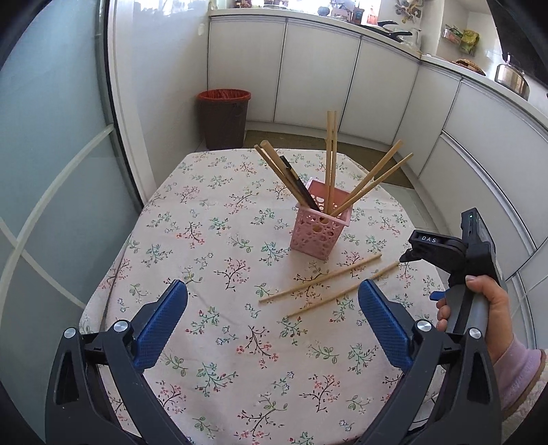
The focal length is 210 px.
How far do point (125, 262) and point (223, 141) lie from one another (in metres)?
0.84

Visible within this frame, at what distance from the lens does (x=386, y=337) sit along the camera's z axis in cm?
7.3

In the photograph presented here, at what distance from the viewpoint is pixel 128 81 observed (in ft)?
0.80

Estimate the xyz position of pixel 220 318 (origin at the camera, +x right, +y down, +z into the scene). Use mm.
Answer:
(-75, 130, 264)

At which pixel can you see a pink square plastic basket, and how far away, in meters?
[320,227], 0.300 meters

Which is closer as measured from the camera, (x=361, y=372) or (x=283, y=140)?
(x=361, y=372)

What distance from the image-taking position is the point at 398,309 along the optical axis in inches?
3.04

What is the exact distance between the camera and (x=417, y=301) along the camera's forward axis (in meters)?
0.30

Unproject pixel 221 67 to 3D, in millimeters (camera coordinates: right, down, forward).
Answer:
(-285, -849, 895)

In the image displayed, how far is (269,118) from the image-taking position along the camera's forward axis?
3.775ft

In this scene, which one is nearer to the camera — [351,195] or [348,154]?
[351,195]

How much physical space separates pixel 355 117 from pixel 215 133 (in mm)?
828

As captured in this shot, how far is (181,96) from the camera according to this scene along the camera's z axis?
0.70 m

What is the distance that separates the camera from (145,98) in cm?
46.3

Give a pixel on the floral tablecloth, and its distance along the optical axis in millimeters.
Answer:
[219,239], 355 millimeters

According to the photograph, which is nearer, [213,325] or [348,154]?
[213,325]

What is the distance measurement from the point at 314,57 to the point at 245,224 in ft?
3.38

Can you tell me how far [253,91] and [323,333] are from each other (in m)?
1.19

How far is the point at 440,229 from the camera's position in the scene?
0.80m
